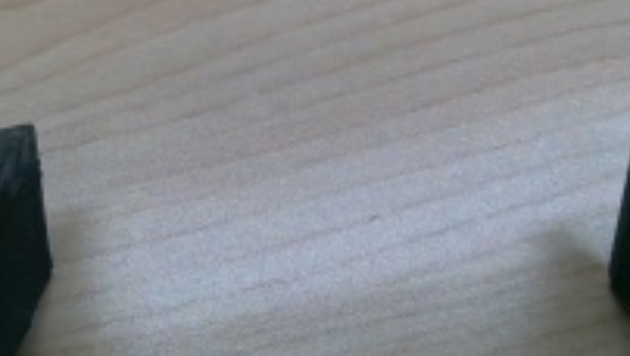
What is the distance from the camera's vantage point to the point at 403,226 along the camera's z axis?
10.5 centimetres

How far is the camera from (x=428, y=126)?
0.367 ft

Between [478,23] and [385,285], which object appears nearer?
[385,285]

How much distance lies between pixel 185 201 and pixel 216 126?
0.045 feet

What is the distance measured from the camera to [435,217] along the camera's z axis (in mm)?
106

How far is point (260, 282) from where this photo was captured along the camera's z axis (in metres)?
0.099

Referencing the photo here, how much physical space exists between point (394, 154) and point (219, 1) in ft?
0.137

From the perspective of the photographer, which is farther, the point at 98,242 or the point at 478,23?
the point at 478,23

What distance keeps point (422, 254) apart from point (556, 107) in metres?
0.035

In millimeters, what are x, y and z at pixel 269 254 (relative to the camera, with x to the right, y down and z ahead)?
(-7, 11, 101)

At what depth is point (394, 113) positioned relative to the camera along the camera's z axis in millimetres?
112

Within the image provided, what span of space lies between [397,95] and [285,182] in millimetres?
25

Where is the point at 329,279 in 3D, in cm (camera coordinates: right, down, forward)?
(0.2, 1.5, 10.0)

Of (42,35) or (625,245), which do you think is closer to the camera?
(625,245)

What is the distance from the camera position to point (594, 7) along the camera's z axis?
124 mm

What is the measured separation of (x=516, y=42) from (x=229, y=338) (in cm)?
7.0

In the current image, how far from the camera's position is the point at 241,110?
0.363 feet

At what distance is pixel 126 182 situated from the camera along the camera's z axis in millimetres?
104

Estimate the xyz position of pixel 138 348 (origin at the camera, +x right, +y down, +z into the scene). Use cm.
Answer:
(-2.5, 2.4, 9.5)

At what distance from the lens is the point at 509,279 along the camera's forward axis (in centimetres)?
10.2

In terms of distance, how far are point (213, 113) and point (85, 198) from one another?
2.4 centimetres
